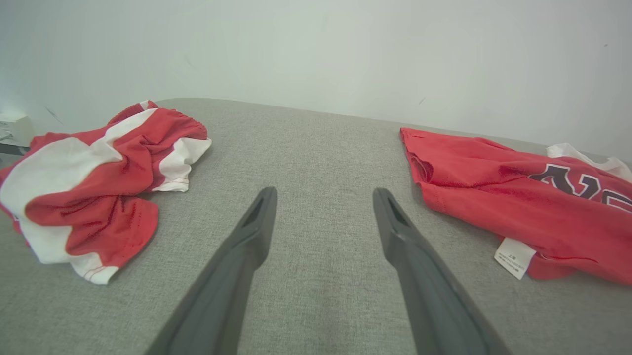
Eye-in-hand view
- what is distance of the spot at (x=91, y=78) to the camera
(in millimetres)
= 600
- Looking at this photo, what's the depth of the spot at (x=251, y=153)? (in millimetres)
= 286
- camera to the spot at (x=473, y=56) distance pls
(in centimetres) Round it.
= 54
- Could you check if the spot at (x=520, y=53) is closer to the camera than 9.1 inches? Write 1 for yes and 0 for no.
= 0
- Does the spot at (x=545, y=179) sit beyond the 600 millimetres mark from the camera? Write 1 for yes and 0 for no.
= 0
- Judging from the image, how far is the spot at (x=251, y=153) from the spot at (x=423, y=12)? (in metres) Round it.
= 0.50
